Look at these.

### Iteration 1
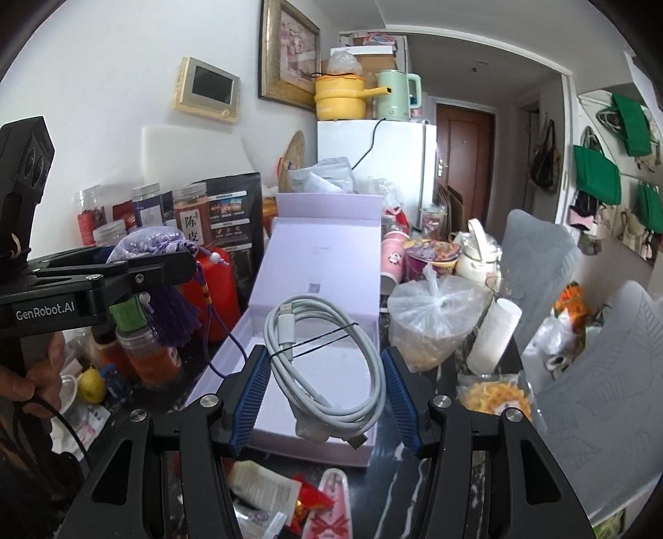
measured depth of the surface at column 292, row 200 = 52 cm.
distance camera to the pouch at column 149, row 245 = 13 cm.

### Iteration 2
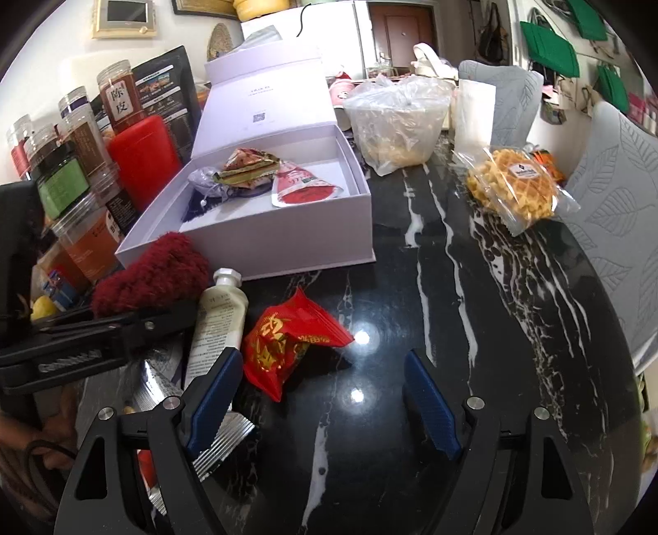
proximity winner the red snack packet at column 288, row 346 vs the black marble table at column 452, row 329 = The red snack packet.
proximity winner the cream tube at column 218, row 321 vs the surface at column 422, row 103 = The cream tube at column 218, row 321.
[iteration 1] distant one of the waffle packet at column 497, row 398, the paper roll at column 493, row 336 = The paper roll.
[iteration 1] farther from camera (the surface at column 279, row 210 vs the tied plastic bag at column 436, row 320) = The surface at column 279, row 210.
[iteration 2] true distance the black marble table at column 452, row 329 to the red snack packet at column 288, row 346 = 10 cm.
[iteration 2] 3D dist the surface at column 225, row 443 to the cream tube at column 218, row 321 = 7 cm.
